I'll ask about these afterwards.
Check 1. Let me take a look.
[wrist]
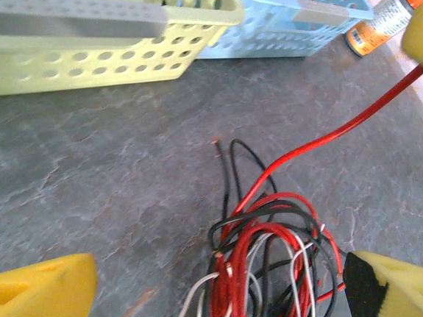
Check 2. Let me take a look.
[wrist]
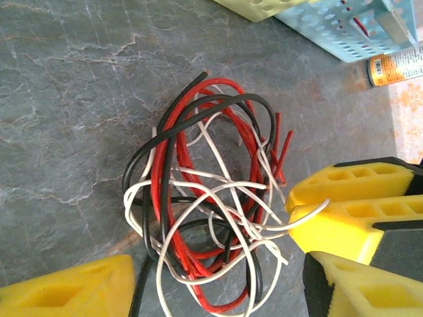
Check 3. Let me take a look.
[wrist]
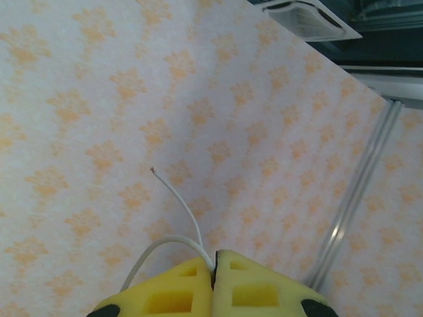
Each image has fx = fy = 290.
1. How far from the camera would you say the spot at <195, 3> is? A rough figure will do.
48cm
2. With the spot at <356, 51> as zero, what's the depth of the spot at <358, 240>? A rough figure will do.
-252cm
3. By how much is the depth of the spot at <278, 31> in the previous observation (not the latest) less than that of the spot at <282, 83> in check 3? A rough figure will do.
35cm
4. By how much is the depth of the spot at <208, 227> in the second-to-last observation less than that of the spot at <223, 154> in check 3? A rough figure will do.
43cm
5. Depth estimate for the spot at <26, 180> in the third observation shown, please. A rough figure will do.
44cm
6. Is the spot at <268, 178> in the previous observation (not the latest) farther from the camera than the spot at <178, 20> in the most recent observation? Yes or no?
No
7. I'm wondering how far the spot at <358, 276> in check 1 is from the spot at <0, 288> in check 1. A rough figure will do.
10cm
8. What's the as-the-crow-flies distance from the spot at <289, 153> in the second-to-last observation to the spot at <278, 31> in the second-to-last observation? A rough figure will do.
12cm
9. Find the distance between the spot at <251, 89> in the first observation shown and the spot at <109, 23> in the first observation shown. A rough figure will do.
18cm
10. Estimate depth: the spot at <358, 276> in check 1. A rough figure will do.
8cm
